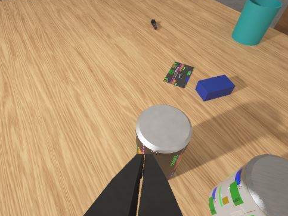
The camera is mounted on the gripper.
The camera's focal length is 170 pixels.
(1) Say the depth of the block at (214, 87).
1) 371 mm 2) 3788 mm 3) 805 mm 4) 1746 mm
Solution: 1
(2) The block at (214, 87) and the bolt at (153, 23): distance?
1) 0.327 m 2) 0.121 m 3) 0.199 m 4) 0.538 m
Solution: 1
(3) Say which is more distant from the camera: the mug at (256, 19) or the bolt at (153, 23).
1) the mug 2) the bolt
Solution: 2
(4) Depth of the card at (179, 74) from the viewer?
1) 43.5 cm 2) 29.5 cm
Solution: 1
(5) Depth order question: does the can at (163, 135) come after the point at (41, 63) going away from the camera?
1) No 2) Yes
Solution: 1
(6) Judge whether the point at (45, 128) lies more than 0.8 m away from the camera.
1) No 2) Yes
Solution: 1
